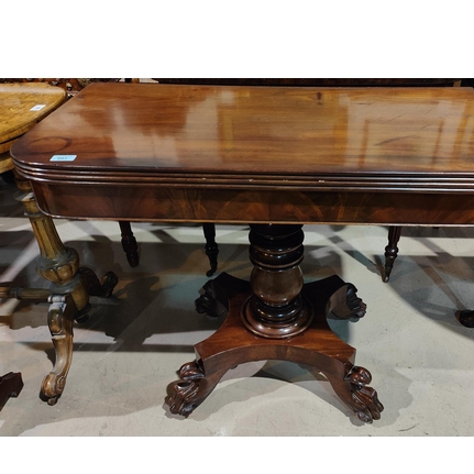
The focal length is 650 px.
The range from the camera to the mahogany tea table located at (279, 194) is 113 cm.
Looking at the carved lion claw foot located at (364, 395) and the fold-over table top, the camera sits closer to the fold-over table top.
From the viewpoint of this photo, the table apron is 114 cm away.
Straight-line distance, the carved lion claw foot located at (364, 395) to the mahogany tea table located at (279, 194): 54 cm.
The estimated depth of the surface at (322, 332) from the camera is 149 cm.
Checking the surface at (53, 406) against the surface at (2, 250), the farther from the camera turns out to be the surface at (2, 250).
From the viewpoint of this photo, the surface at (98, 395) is 151 cm away.
